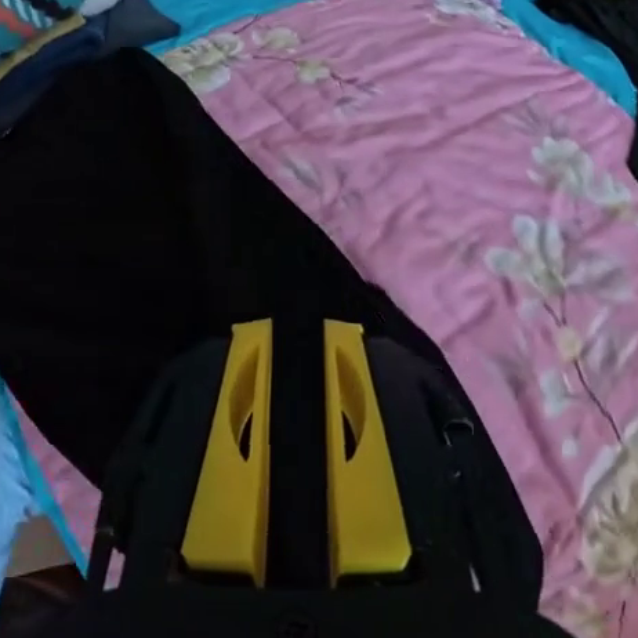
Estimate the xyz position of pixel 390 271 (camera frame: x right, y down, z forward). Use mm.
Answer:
(74, -49, 395)

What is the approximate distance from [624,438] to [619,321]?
136 millimetres

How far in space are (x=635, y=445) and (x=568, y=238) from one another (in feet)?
0.84

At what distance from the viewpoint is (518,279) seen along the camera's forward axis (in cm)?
39.8

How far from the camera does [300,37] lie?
0.54 metres

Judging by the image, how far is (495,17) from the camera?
0.56 meters

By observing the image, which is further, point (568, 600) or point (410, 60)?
point (410, 60)

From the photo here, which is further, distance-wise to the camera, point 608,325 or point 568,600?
point 608,325

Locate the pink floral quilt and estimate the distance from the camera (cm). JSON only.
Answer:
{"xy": [518, 202], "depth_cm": 42.8}

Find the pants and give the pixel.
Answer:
(131,257)

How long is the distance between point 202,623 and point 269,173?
0.45m

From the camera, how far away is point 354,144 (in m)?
0.45

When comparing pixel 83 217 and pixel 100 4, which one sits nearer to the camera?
pixel 83 217

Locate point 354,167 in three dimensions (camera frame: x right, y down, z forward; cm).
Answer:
(4.2, -17.7, 43.6)

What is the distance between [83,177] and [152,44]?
360 mm

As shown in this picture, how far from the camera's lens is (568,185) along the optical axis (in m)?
0.44

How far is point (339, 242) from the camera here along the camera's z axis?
15.87 inches

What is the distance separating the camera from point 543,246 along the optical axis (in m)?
0.41

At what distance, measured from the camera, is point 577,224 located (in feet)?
1.38
